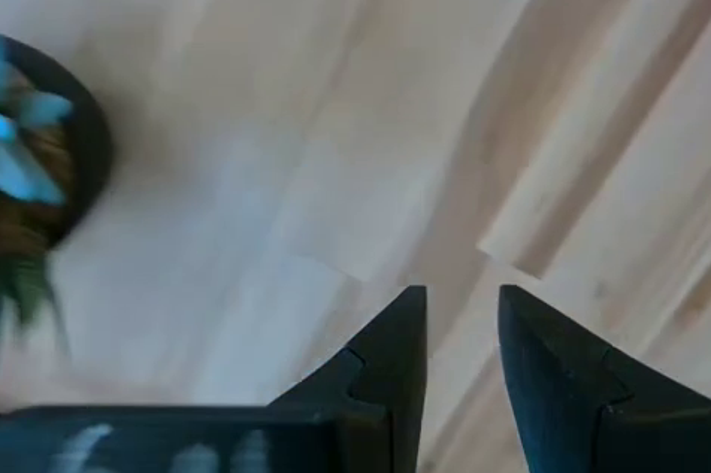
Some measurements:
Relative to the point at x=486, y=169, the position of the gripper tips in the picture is lower.
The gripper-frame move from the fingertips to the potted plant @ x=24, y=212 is 0.151 metres left, 0.002 metres up and 0.063 metres forward.
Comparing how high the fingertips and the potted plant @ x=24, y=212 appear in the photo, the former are lower.
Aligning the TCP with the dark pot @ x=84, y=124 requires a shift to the left.
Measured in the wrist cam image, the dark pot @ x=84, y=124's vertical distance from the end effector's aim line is 0.025 metres up.
